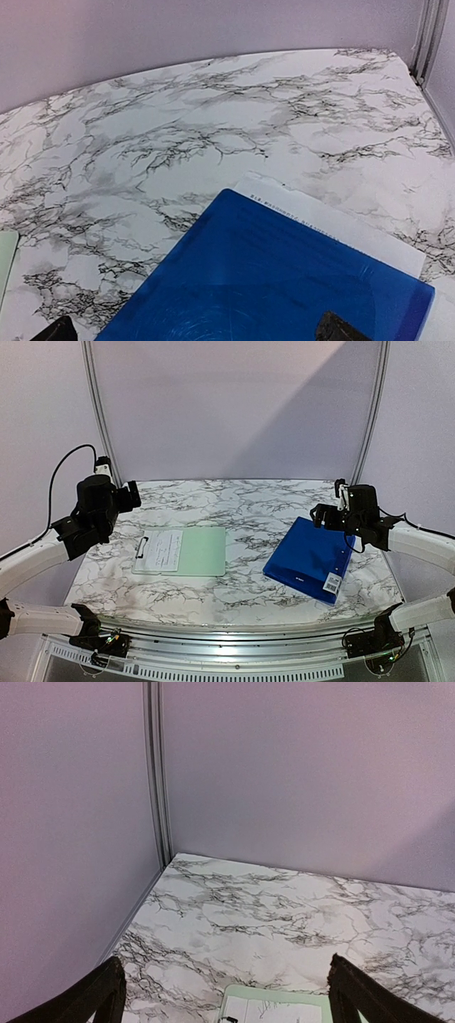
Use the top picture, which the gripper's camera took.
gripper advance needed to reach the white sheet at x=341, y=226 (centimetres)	14
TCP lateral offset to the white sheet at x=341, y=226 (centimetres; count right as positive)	14
